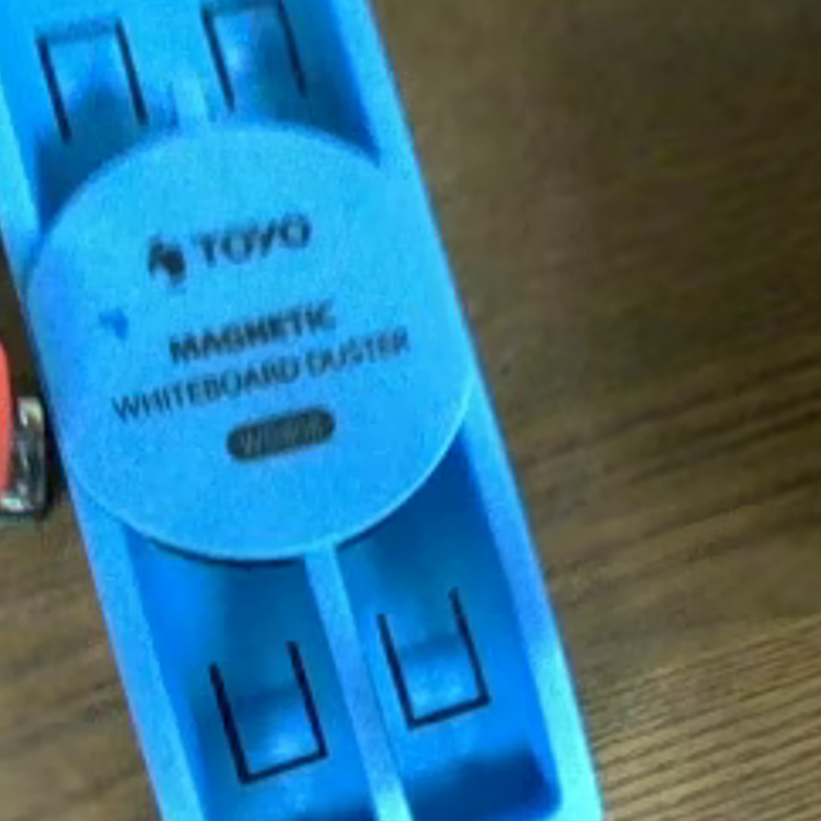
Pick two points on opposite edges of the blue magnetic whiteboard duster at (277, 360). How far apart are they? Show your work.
Actual span ~ 5.0 cm
Opposite edges: (56, 425), (460, 307)
Span in the image = sqrt((460 - 56)**2 + (425 - 307)**2) = 421 px
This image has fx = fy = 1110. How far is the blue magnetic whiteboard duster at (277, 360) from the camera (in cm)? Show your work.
Depth = focal length * actual span / span in the image = 1110 * 5.0 / 421 = 13.2 cm
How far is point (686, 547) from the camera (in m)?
0.169
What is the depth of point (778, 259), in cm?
17.8
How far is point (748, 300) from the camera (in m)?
0.176
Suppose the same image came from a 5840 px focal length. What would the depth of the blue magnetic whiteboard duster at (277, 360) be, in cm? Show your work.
Depth = focal length * actual span / span in the image = 5840 * 5.0 / 421 = 69.4 cm
